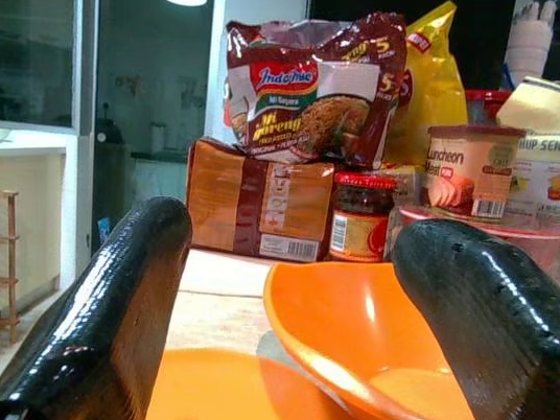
Operator: How far is the point at <154, 239> from me, looking through this camera?
Robot: 7.7 centimeters.
Operator: For this image, determine the depth of the point at <413, 169>.
Robot: 46.9 centimeters.
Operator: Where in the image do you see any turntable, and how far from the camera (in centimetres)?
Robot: Not in this picture.
